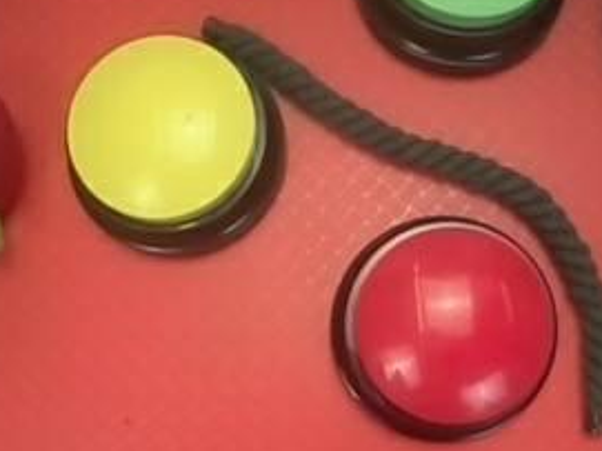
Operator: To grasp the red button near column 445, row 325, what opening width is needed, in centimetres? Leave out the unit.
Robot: 7.9
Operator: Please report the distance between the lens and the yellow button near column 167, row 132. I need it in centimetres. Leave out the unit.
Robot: 25.5
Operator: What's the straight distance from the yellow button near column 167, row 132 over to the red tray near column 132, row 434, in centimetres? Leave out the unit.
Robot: 11.4
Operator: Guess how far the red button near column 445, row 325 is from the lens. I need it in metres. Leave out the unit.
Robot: 0.250
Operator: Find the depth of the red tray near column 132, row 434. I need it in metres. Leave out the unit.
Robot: 0.280
